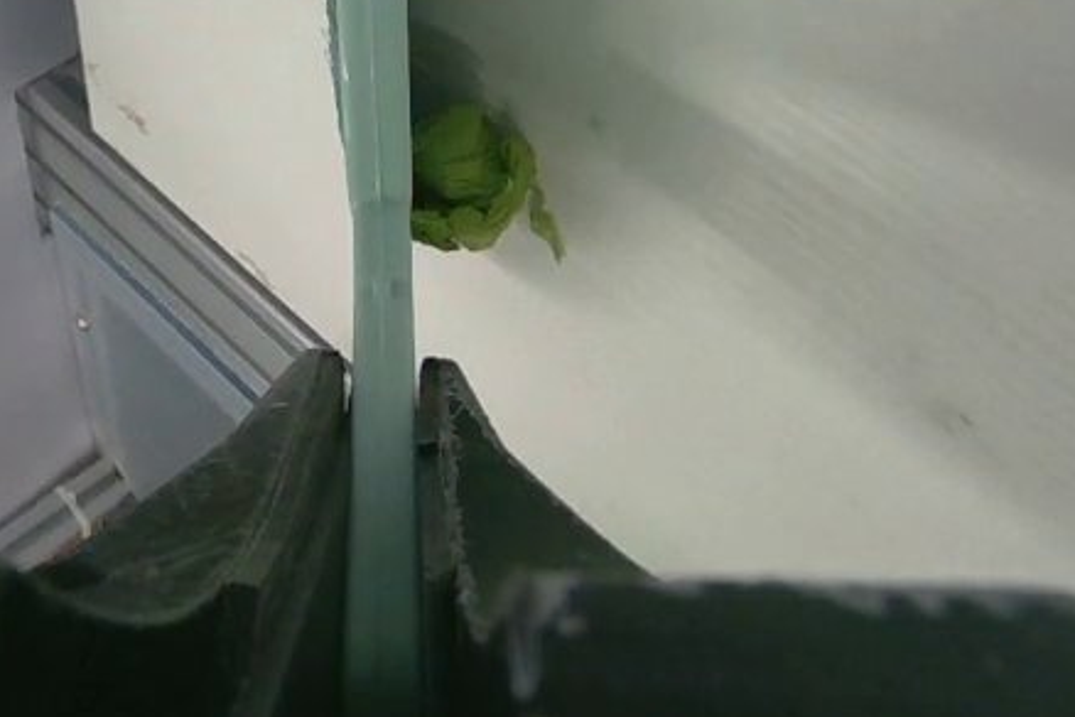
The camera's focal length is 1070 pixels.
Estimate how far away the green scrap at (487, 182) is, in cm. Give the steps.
Physical size: about 3.1 cm
Endpoints: (486, 247), (490, 112)
Size in the image = sqrt((490 - 486)^2 + (247 - 112)^2) = 135 px
Distance = focal length * physical size / size in the image = 1070 * 3.1 / 135 = 24.6 cm
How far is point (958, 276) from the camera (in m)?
0.179
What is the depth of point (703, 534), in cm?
26.3
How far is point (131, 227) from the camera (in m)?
0.419
